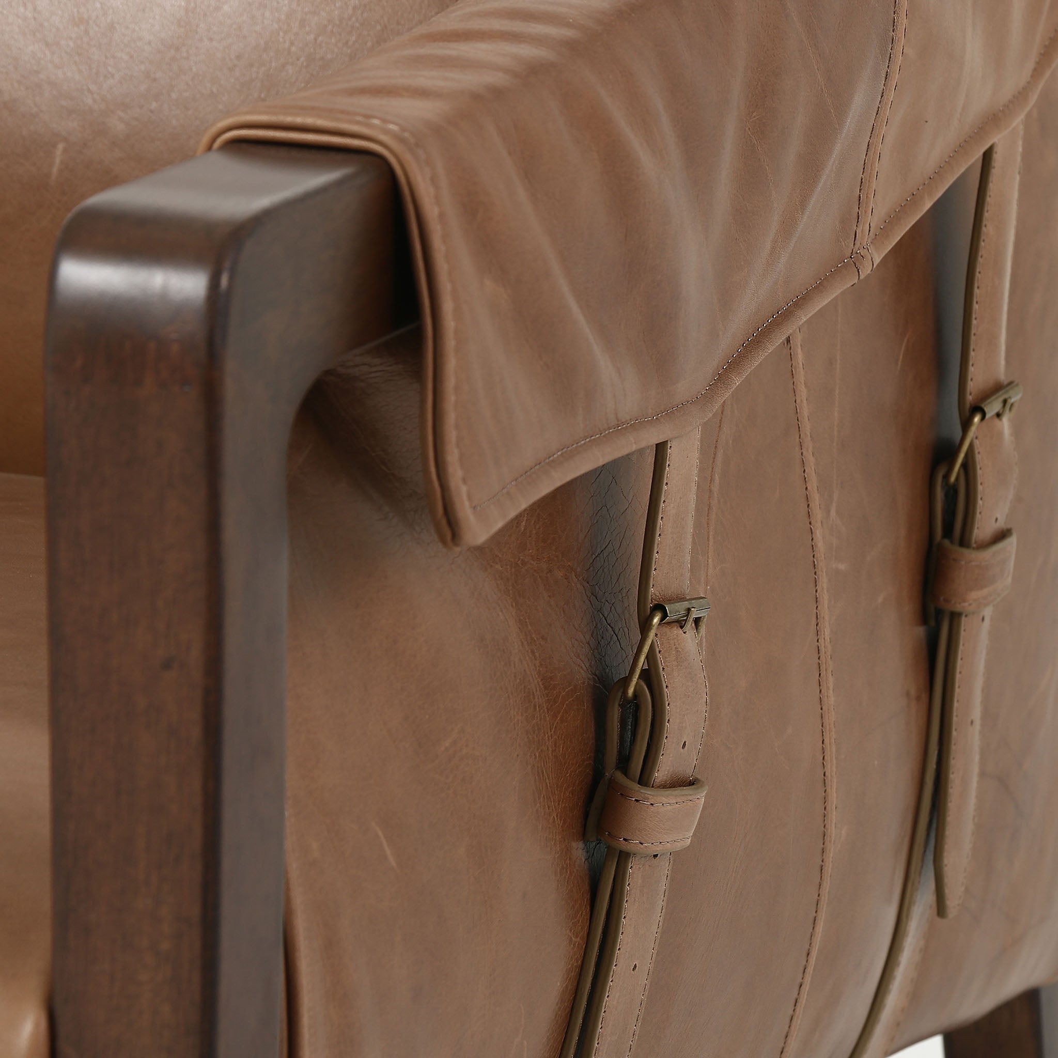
hmm, the brass buckle located at 979,417 or the leather strap located at 978,518, which one is actually larger Answer: The leather strap
Distance from the leather keeper loop located at 650,816 to the brass buckle located at 979,417 (meters)? Roughly is fine. Answer: About 0.24 meters
What's the distance to the leather keeper loop located at 650,816 from the camera position (meters)? Roughly is fine. Answer: About 0.67 meters
